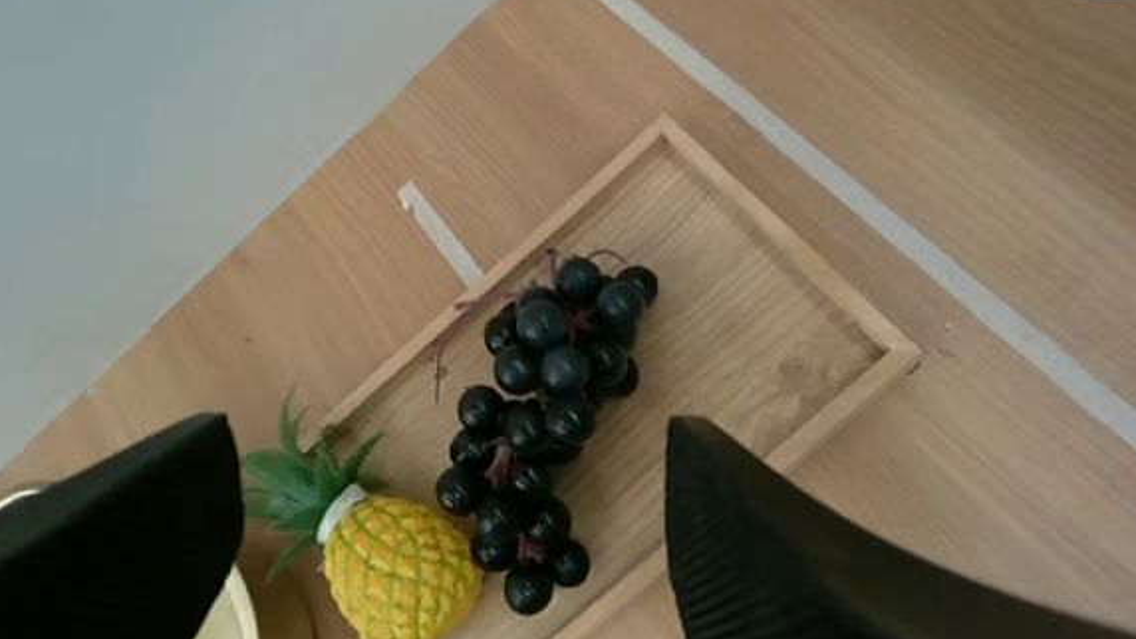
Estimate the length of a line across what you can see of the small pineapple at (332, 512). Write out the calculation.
Physical size ≈ 11.7 cm
Edges: (251, 455), (469, 610)
Size in the image = sqrt((469 - 251)^2 + (610 - 455)^2) = 267 px
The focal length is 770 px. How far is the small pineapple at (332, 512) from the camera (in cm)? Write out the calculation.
Depth = focal length * physical size / size in the image = 770 * 11.7 / 267 = 33.7 cm
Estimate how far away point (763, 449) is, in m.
0.328
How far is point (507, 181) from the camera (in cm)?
42.7
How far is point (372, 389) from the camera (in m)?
0.390
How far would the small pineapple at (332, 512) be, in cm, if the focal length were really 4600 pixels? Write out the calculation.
Depth = focal length * physical size / size in the image = 4600 * 11.7 / 267 = 201.6 cm
